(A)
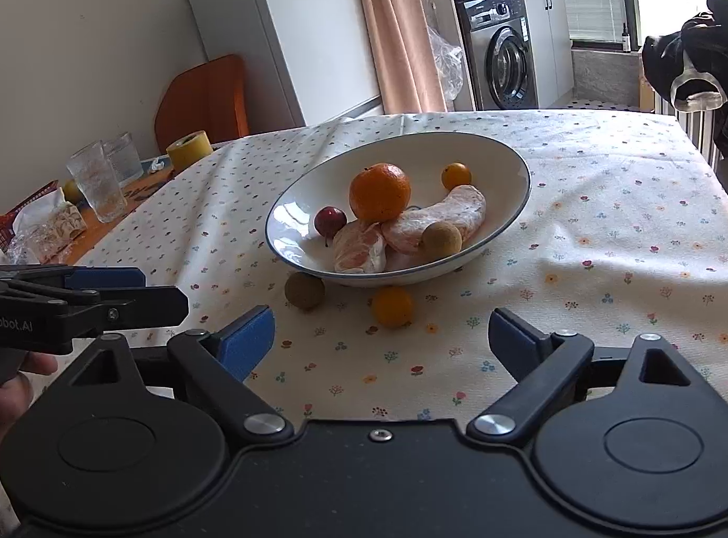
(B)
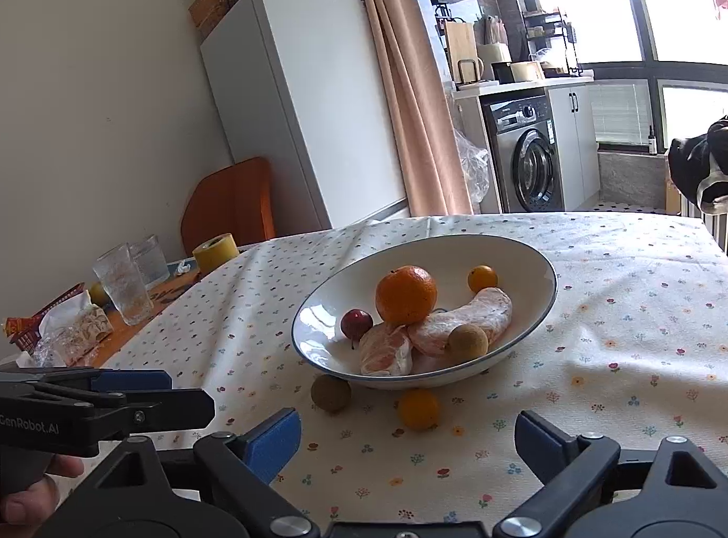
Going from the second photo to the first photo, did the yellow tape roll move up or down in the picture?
up
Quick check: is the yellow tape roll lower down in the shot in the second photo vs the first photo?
yes
